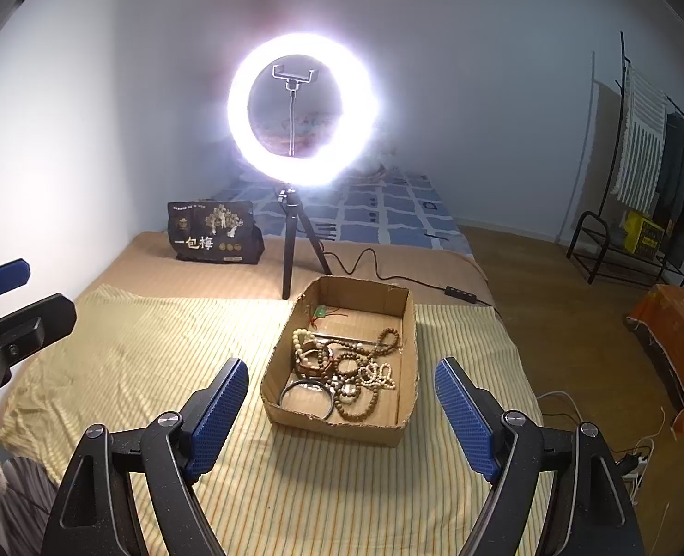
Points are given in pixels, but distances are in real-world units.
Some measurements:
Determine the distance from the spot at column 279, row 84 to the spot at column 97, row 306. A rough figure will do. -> Close to 0.59 m.
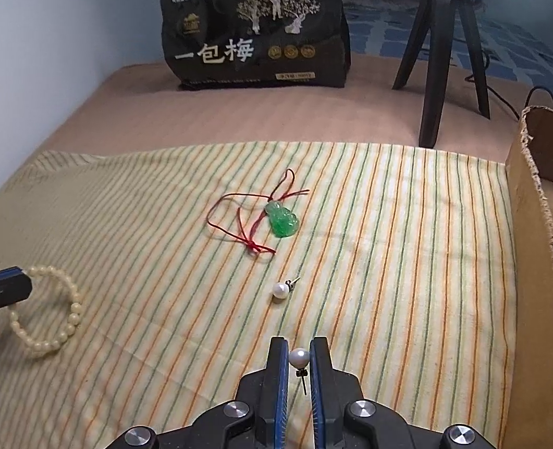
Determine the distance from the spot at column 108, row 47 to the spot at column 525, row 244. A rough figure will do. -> Close to 0.69 m.
